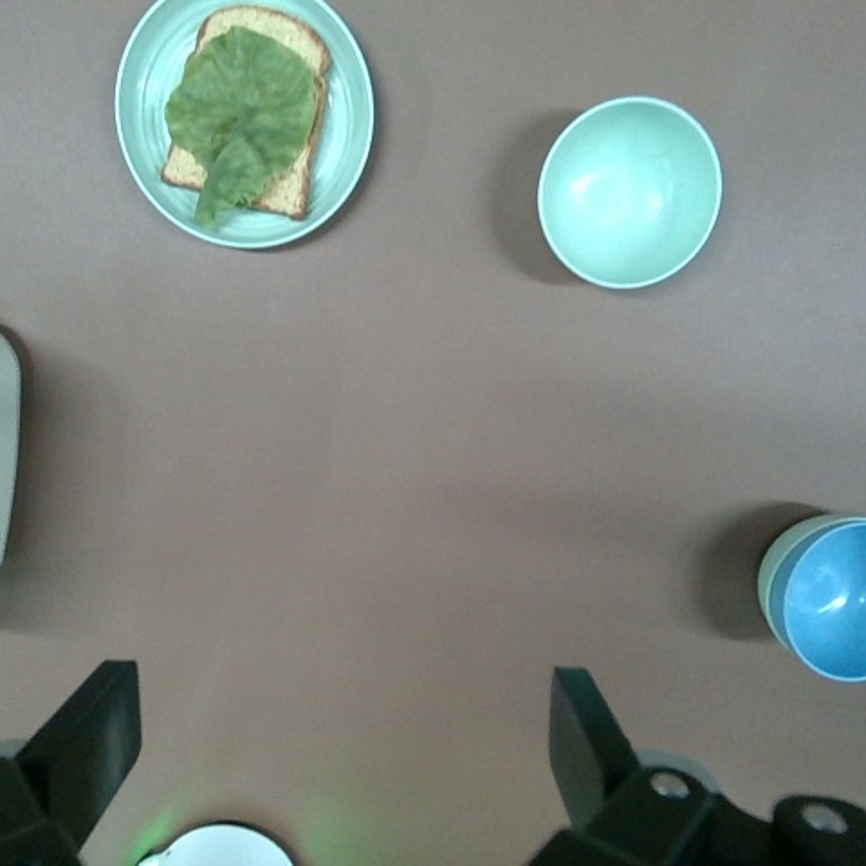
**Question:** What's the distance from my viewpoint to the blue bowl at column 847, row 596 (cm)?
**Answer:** Around 61.8 cm.

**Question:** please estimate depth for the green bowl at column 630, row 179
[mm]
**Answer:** Around 551 mm.

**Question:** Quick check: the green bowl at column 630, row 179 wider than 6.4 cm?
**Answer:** Yes.

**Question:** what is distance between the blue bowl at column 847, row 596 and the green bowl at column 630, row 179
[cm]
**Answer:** Around 41.3 cm.

